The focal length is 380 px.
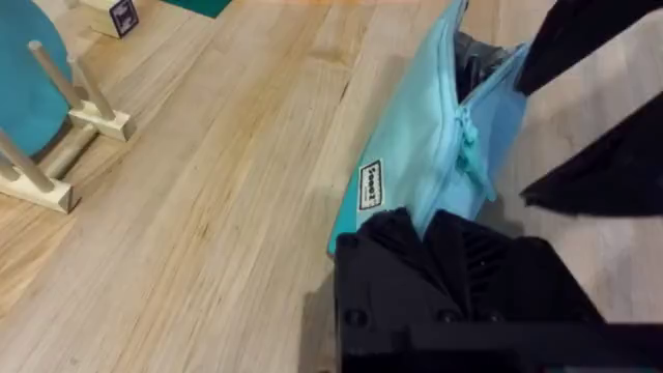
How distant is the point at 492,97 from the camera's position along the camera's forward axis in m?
0.233

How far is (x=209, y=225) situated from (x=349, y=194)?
0.100 metres

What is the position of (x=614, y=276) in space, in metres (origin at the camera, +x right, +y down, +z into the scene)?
(0.210, 0.063, 0.277)

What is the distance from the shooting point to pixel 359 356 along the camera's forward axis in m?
0.094

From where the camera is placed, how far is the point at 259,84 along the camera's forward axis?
337 mm

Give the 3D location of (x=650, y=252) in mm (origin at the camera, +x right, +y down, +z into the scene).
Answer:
(248, 48, 291)

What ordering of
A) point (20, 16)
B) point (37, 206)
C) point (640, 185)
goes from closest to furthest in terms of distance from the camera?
point (640, 185), point (20, 16), point (37, 206)

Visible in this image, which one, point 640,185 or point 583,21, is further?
point 583,21

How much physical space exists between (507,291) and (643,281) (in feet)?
0.774

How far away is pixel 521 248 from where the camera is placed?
0.453ft

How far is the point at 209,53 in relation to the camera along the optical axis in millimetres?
350

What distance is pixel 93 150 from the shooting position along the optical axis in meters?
0.283

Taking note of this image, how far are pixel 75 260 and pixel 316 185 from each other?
166 mm

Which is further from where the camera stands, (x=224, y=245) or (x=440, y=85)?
(x=224, y=245)

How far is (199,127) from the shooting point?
0.305m

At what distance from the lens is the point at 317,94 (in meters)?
0.338

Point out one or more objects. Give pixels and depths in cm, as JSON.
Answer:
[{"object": "small box", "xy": [115, 16], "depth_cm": 33.1}, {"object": "round teal disc", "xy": [25, 77], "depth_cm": 24.6}, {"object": "little wooden stand", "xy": [115, 125], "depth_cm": 27.9}]

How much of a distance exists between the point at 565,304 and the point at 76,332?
0.808 ft
